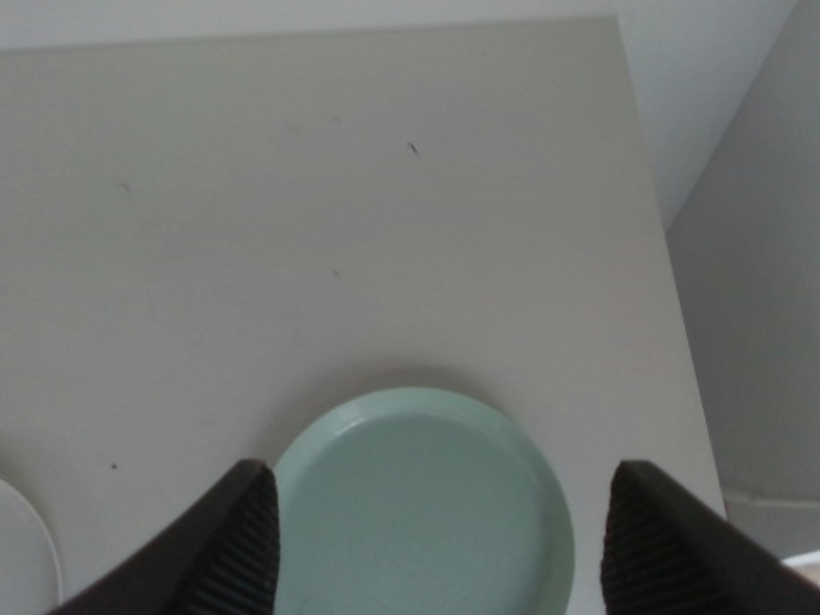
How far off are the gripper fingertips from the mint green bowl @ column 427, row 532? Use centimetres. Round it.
36

